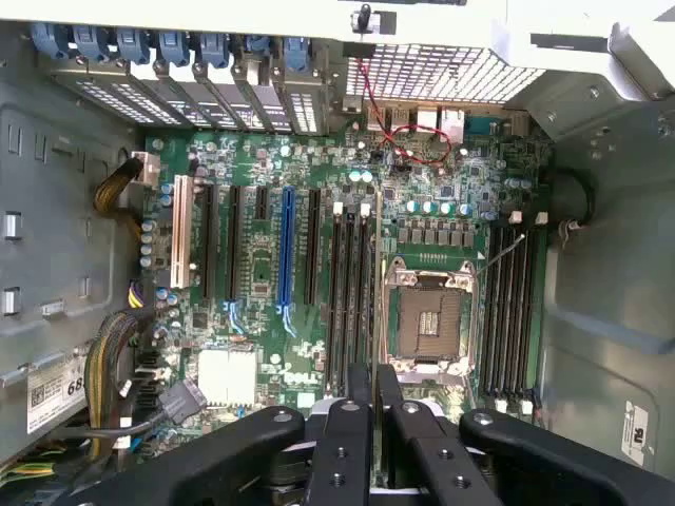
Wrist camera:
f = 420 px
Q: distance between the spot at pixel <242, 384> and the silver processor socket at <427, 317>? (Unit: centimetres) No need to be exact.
16 cm

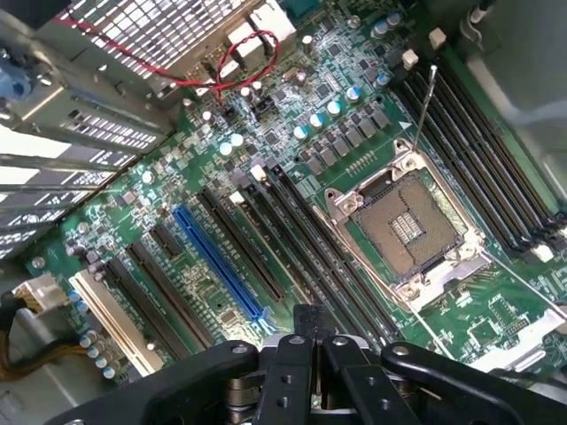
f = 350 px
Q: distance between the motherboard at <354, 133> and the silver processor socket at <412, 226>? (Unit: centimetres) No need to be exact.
7 cm

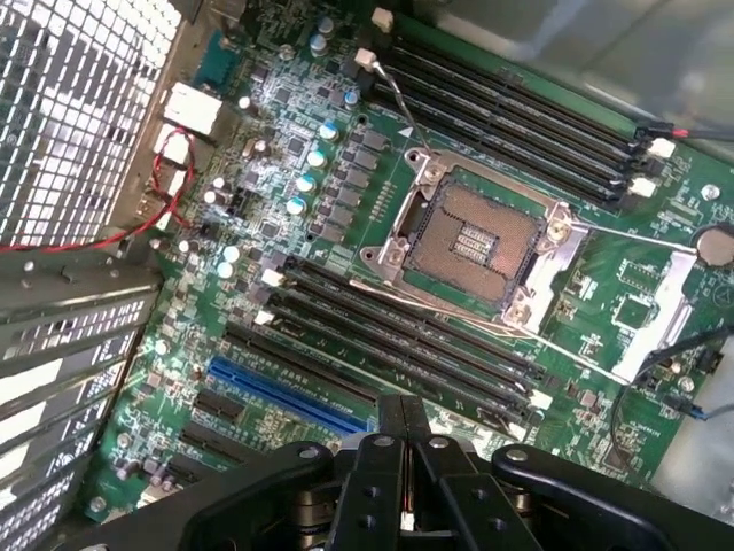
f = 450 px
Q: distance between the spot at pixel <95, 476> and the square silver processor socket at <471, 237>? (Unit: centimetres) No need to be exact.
25 cm

